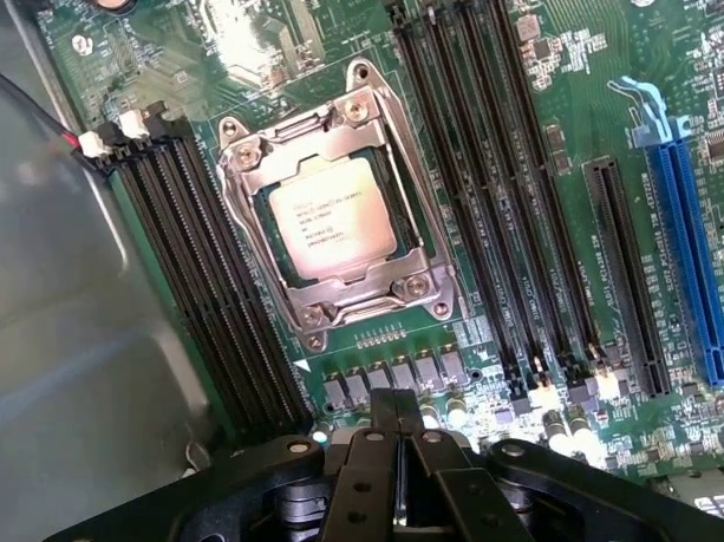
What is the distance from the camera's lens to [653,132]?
0.15m

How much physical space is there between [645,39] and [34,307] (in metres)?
0.22

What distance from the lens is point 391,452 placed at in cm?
10.3

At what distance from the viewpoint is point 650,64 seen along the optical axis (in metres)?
0.15

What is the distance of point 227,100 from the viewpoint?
18.4 cm

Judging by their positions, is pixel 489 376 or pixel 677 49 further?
pixel 489 376

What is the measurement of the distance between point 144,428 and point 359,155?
0.14 m

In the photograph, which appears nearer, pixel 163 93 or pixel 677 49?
pixel 677 49

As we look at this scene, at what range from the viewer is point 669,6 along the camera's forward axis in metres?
0.15

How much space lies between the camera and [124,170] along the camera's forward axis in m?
0.19

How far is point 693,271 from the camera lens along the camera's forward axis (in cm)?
15.8

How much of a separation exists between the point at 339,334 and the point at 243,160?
0.08 metres

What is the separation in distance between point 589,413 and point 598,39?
0.463ft

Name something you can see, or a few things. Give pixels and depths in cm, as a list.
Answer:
- cpu (332, 215): 18.0 cm

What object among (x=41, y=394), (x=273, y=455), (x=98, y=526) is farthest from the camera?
(x=41, y=394)

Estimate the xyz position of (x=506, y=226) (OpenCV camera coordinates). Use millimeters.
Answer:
(53, -17, 172)

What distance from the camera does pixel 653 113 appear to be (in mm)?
145

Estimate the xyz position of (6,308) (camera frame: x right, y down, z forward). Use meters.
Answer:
(-0.115, 0.012, 0.148)
